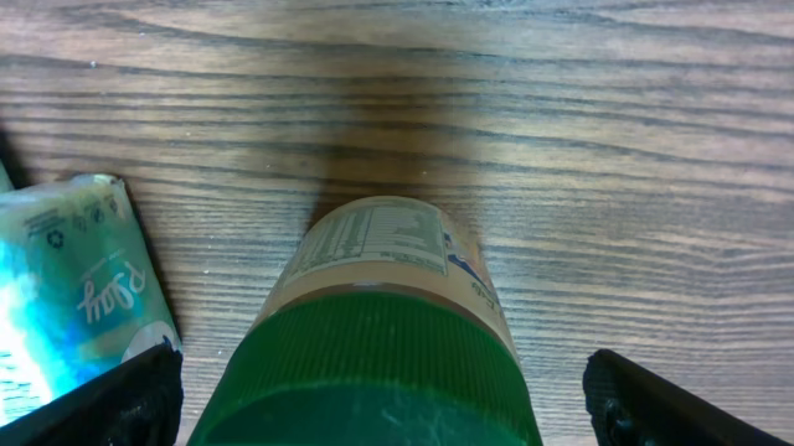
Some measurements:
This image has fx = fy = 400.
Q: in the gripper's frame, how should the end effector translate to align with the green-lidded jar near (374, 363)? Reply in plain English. 3 millimetres left and 26 millimetres up, roughly.
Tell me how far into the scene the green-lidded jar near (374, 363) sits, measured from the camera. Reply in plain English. Estimated at 61 millimetres.
